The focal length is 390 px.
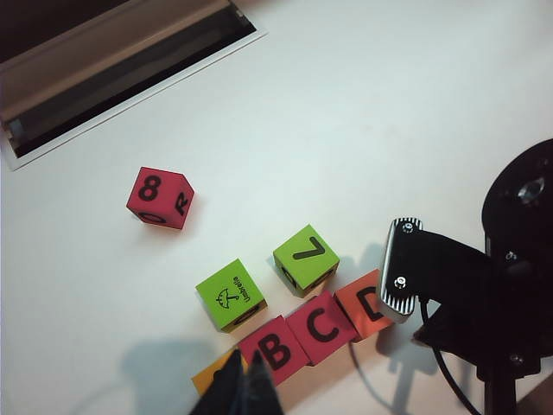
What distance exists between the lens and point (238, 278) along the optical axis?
0.397m

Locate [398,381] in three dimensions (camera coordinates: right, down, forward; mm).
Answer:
(117, 176, 400)

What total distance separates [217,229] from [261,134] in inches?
5.55

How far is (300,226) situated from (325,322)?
127 millimetres

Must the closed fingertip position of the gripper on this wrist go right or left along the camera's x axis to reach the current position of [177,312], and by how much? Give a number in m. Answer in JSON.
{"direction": "left", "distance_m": 0.109}

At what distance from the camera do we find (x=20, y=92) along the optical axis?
0.547m

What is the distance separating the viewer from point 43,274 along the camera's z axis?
0.460m

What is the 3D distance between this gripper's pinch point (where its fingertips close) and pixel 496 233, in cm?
17.4

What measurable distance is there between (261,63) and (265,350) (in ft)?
1.282

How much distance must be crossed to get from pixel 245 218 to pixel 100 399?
0.243 m

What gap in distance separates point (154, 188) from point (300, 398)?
27.1cm

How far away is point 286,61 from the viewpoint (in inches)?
22.05

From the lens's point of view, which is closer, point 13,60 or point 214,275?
point 214,275

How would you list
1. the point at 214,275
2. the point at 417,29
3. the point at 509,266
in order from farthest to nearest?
the point at 417,29
the point at 214,275
the point at 509,266

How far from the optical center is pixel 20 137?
1.747ft

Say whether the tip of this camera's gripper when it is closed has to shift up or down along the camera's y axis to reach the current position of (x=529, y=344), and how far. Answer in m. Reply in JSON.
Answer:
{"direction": "down", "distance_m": 0.046}

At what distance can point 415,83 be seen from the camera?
0.535 m

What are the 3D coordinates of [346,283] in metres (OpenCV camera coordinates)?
(0.071, 0.084, 0.440)

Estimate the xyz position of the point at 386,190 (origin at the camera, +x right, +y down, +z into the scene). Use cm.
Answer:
(12.5, -2.2, 47.9)

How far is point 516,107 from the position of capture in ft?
1.685

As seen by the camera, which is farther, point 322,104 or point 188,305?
point 322,104

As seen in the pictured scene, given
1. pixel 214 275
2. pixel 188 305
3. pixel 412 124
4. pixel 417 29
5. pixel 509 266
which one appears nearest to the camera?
pixel 509 266

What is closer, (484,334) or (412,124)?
(484,334)

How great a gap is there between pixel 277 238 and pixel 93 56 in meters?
0.383

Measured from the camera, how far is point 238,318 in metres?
0.388

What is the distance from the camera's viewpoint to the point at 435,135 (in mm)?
504

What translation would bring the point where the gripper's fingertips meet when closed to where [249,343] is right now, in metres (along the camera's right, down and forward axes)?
(-0.024, 0.090, 0.278)
